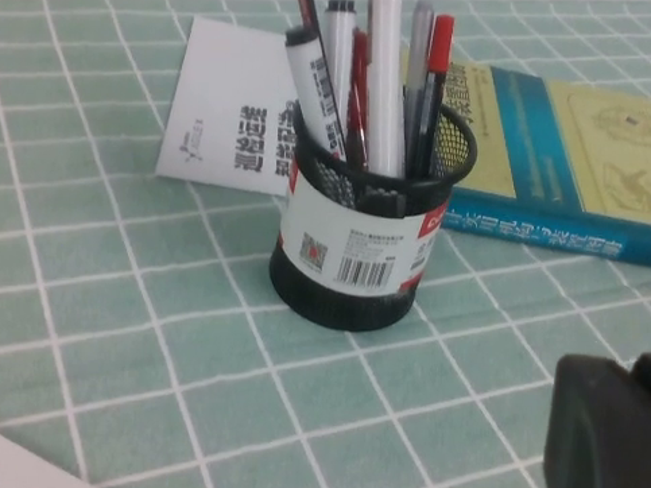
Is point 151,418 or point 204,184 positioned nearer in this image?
point 151,418

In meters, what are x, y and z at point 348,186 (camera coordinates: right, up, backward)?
(0.011, 0.026, -0.376)

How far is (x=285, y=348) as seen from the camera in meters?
0.417

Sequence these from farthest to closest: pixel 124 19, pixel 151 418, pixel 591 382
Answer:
pixel 124 19 → pixel 151 418 → pixel 591 382

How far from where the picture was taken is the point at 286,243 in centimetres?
42.5

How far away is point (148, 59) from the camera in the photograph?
620 millimetres

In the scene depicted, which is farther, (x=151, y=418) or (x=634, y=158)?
(x=634, y=158)

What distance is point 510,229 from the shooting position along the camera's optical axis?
51.5cm

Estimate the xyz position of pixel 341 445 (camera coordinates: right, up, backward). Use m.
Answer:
(0.007, -0.094, -0.380)

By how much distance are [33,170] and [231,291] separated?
0.149m

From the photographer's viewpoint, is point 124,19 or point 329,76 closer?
point 329,76

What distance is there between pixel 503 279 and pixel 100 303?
0.784 feet

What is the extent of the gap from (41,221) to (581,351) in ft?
1.022

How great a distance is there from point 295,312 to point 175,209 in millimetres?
106

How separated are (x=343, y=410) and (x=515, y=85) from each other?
0.332 meters

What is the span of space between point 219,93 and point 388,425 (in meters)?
0.298

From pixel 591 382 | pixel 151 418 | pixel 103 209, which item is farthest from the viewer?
pixel 103 209

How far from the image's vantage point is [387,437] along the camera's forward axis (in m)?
0.389

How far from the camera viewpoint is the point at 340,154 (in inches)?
14.91

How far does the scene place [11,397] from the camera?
361mm

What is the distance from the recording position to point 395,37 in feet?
1.224

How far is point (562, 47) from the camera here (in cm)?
74.3

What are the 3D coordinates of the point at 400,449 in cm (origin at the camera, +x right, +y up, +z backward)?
(3.5, -9.7, -38.5)
